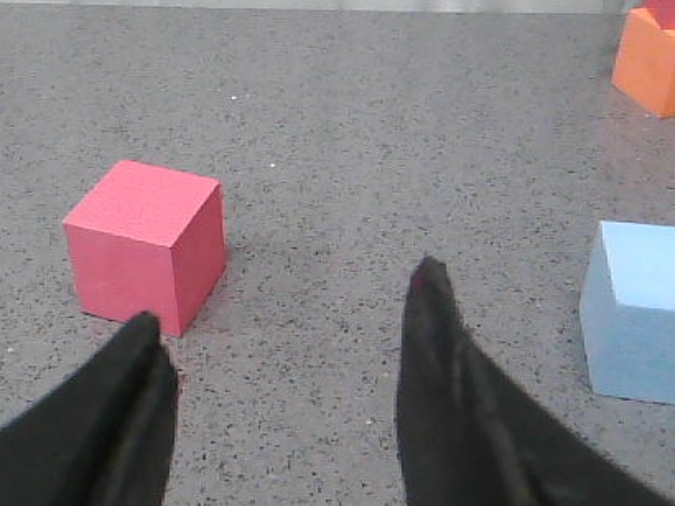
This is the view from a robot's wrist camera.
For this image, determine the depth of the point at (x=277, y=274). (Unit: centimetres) Roughly 46cm from the viewpoint.
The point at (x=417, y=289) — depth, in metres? Roughly 0.12m from the viewpoint.
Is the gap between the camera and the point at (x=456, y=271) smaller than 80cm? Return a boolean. True
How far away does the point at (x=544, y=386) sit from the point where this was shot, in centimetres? Maybe 40cm.
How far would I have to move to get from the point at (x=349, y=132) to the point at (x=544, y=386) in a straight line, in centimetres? Somewhere around 25cm.
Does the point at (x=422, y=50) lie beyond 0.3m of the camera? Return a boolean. True
